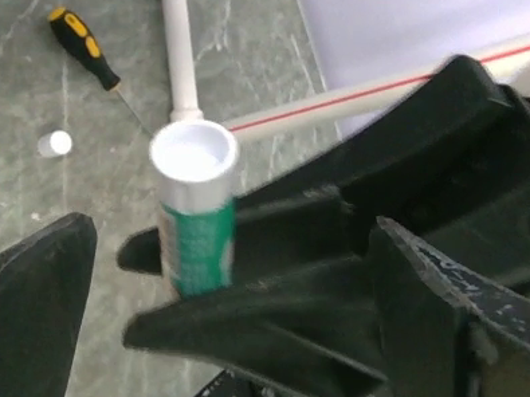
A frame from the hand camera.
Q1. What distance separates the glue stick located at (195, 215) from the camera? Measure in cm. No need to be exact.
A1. Maybe 13cm.

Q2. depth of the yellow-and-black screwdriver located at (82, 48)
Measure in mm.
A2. It's 503mm away.

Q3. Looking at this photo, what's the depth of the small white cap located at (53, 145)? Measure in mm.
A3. The small white cap located at (53, 145) sits about 466mm away.

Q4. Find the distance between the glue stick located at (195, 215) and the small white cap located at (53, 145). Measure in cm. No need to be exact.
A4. approx 37cm

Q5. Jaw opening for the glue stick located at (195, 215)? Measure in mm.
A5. Probably around 17mm.

